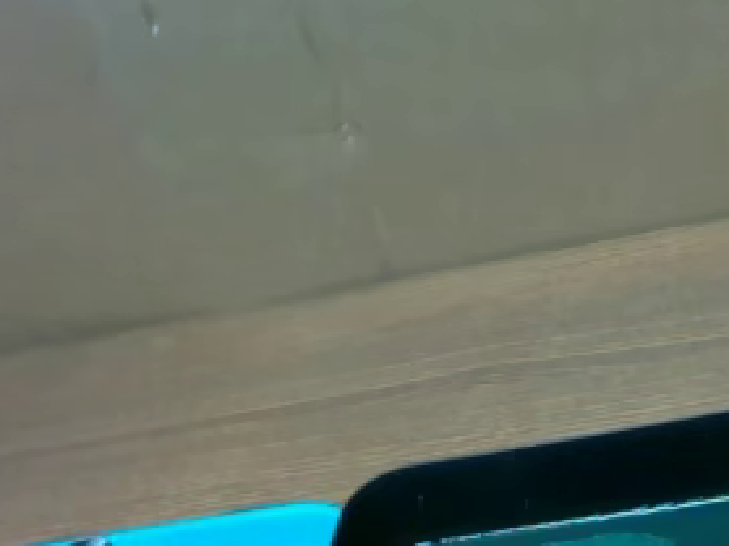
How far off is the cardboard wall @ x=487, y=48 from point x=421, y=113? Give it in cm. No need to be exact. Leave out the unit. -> 7
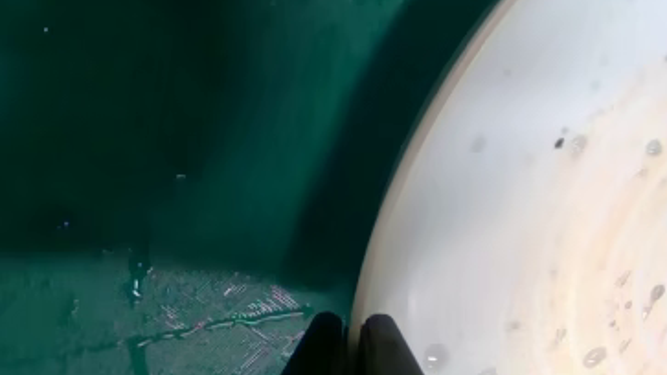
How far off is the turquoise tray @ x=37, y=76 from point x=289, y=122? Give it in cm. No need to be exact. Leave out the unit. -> 4
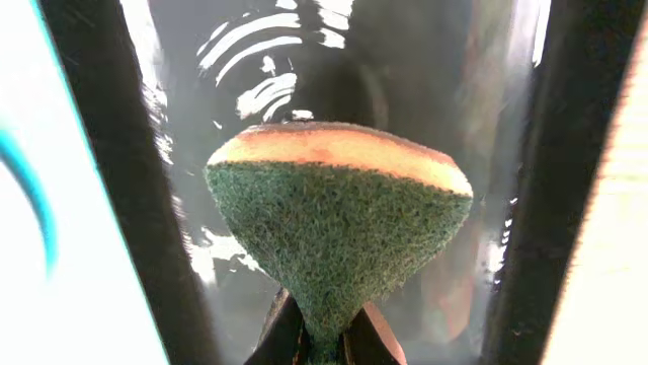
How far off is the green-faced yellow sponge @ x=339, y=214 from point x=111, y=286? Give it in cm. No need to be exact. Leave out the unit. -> 19
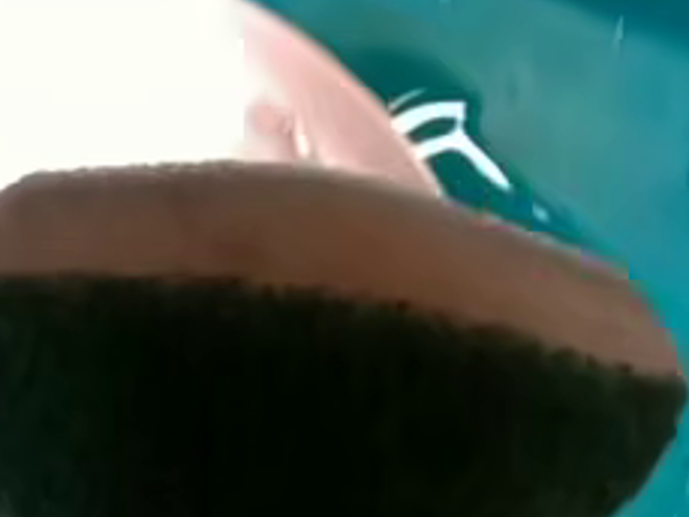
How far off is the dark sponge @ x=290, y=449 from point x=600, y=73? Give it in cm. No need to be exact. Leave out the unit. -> 16
